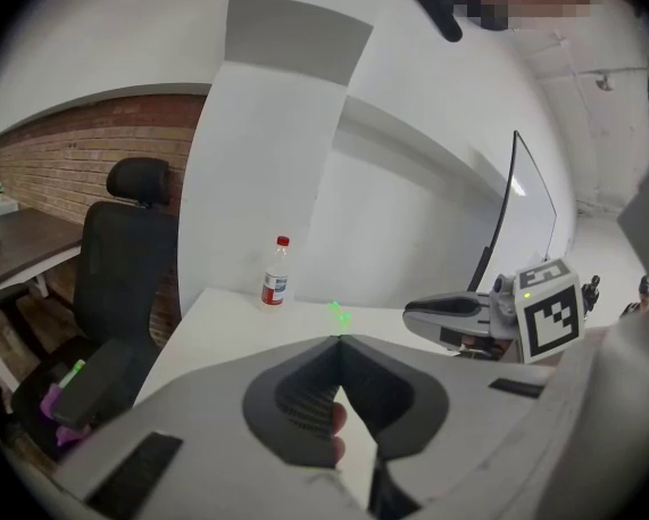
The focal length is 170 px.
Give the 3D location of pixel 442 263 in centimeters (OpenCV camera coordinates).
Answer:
(67.3, 2.3, 86.6)

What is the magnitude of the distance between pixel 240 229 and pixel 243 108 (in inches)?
13.49

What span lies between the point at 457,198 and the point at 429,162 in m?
0.274

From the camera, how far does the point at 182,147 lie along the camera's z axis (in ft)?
1.588

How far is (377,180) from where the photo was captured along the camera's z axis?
64.8 cm

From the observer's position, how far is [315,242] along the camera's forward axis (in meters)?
0.690

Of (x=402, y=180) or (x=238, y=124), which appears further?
(x=402, y=180)

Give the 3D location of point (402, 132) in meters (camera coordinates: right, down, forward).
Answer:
(0.295, -0.477, 0.519)

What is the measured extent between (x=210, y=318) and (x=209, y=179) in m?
0.377

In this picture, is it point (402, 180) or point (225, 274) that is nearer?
point (225, 274)

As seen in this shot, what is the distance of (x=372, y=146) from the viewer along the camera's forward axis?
0.595 meters

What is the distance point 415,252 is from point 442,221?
0.225 meters

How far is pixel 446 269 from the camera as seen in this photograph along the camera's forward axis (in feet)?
2.909

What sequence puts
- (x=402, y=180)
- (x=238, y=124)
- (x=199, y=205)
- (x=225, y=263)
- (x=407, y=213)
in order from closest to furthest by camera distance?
(x=238, y=124), (x=199, y=205), (x=225, y=263), (x=402, y=180), (x=407, y=213)

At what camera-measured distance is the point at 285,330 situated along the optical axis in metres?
0.436

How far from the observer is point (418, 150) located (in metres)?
0.618

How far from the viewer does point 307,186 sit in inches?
18.01

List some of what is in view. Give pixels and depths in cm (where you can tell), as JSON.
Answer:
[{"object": "black office chair", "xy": [126, 272]}, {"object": "red cap", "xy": [283, 240], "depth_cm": 42.9}]
